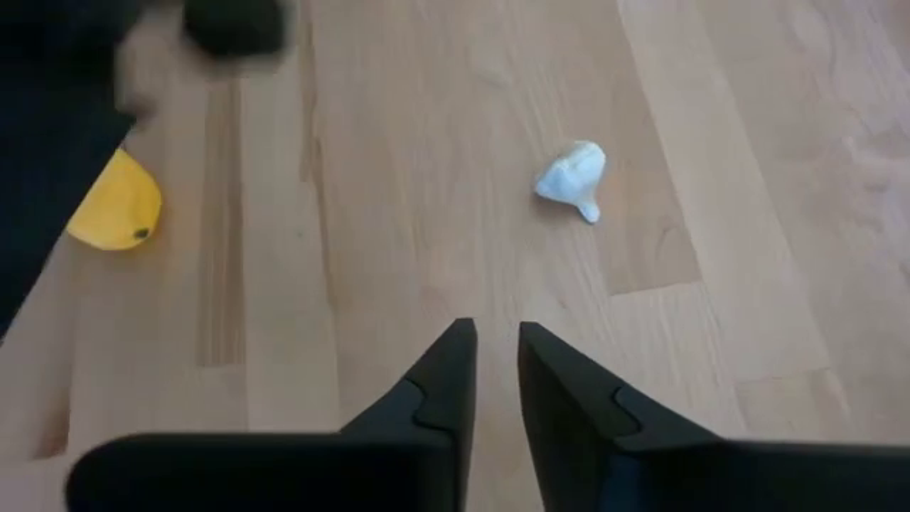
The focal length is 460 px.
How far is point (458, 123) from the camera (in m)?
0.263
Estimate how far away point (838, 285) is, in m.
0.222
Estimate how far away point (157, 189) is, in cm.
24.9
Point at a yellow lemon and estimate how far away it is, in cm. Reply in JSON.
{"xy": [115, 218], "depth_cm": 22.7}
